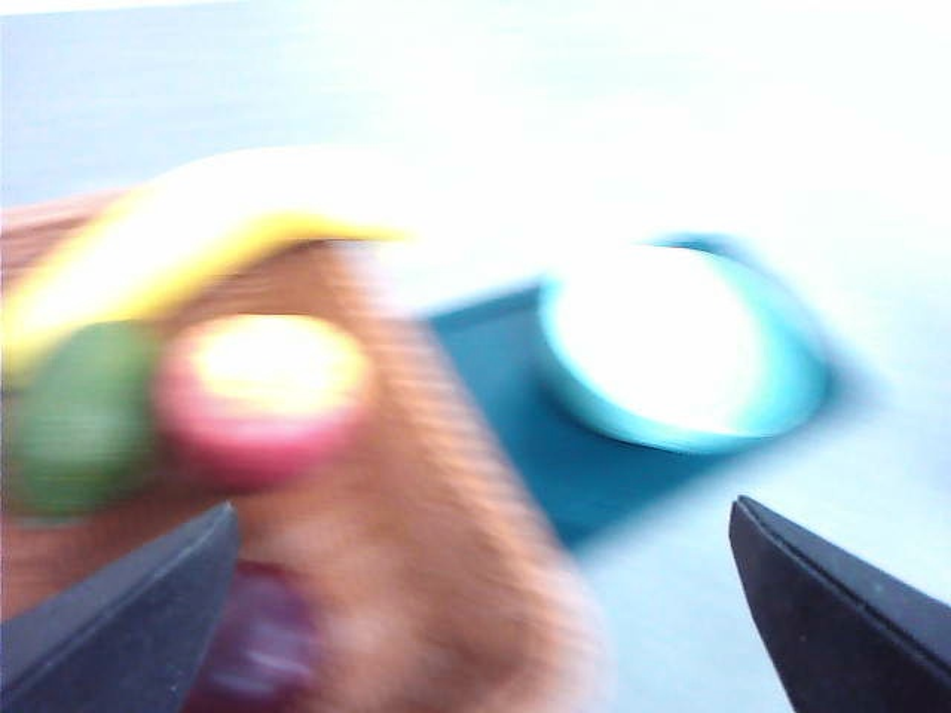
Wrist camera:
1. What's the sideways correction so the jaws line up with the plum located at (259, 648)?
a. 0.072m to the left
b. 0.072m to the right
a
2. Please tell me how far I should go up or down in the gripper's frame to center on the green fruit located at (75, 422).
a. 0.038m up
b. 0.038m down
b
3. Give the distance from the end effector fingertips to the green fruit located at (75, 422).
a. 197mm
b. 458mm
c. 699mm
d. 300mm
a
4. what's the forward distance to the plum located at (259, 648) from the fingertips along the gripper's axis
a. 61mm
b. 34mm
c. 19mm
a
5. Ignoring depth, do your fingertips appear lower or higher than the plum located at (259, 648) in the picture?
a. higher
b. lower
a
